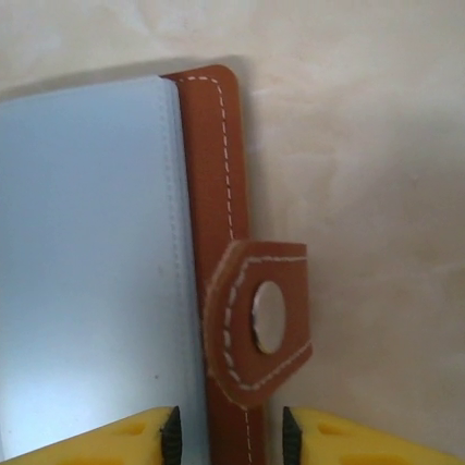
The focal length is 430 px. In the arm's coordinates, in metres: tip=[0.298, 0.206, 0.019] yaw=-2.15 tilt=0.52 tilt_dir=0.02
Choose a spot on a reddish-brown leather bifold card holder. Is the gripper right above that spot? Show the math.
Reddish-brown leather bifold card holder: at (235, 264)
Where the gripper would land: (237, 422)
Offset right in the image ≈ 0.007 m
Offset up in the image ≈ 0.037 m
Image right, in the arm's axes = (cos(yaw), sin(yaw)) = (cos(-2.15), sin(-2.15)) = (-0.547, -0.837)
Image up, in the arm's axes = (-sin(yaw), cos(yaw)) = (0.837, -0.547)
Move = offset right × image right + offset up × image up = 0.007 × (-0.547, -0.837) + 0.037 × (0.837, -0.547) = (0.027, -0.026) m
Target = tip + move = (0.298, 0.206) + (0.027, -0.026) = (0.325, 0.180) m
Length of the move = √(0.027² + (-0.026)²) = 0.037 m
Lined up (within 0.02 m)? 0.037 ≥ 0.02, so no
